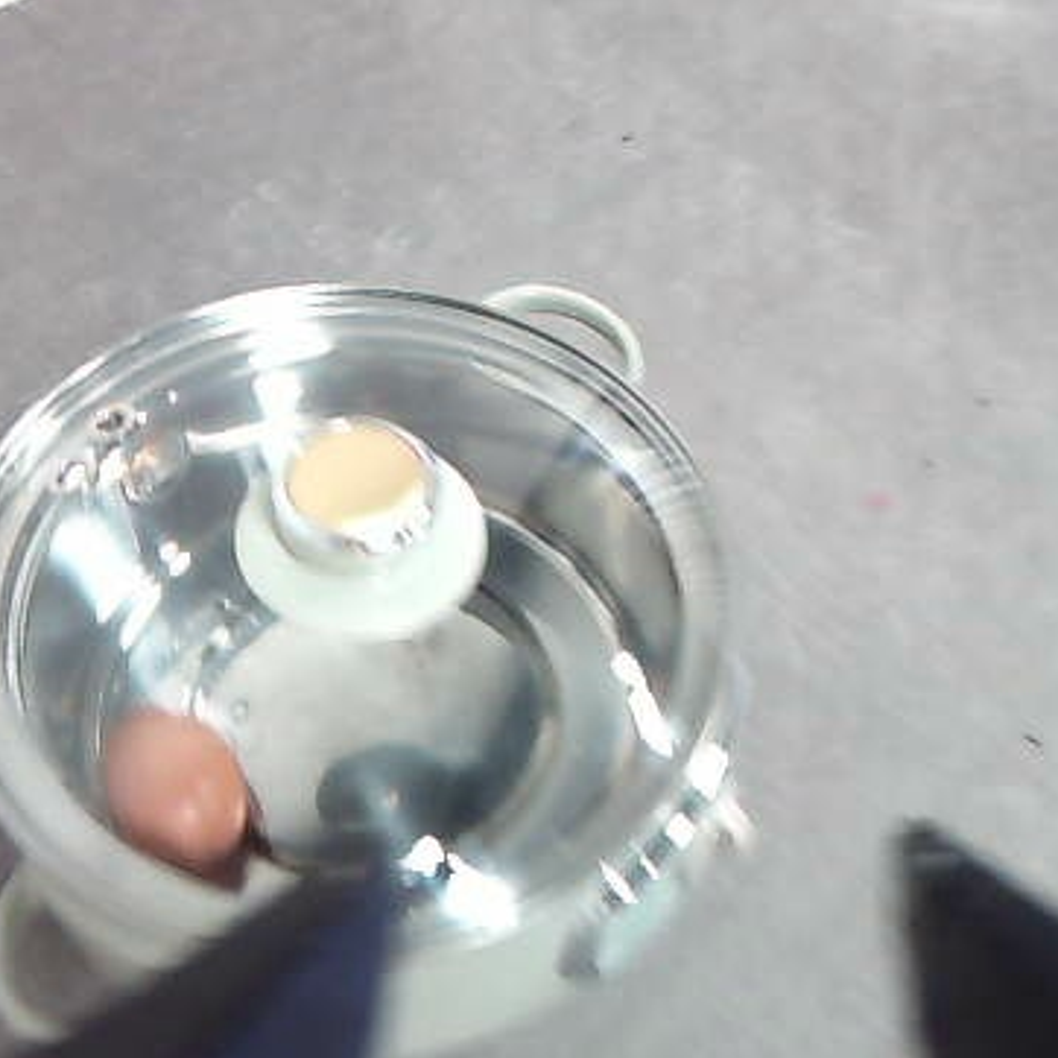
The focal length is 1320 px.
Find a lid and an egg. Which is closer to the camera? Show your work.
Lid: pixel (366, 533), depth ≈ 35.8 cm
Egg: pixel (176, 796), depth ≈ 41.6 cm
Comparison: 35.8 < 41.6
Closer: lid
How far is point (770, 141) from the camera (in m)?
0.736
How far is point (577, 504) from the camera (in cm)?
49.6
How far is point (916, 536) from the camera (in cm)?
61.6
